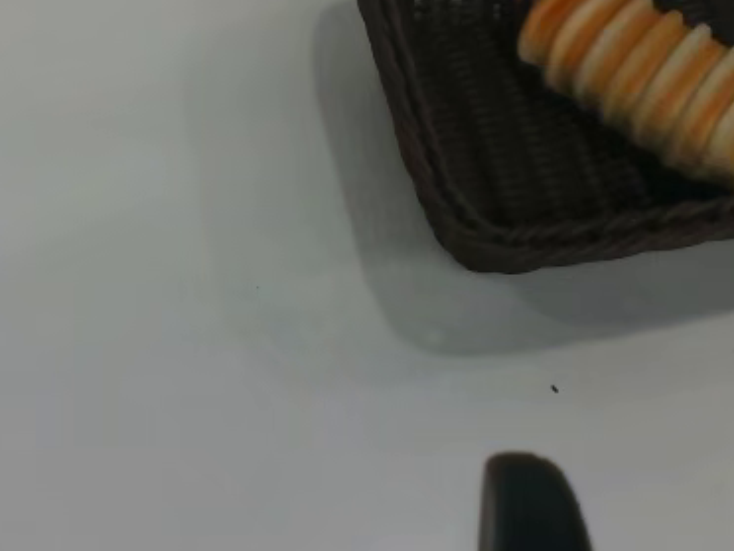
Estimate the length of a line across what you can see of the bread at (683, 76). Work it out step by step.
Physical size ≈ 5.8 cm
Endpoints: (646, 146), (709, 29)
Size in the image = √((709 − 646)² + (146 − 29)²) = 133 px
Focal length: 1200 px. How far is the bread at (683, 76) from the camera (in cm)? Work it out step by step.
Distance = focal length × physical size / size in the image = 1200 × 5.8 / 133 = 52.3 cm
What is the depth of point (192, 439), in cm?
52.3
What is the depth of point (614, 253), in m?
0.505
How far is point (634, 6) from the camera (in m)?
0.554
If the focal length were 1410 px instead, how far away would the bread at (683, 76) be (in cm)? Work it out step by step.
Distance = focal length × physical size / size in the image = 1410 × 5.8 / 133 = 61.5 cm
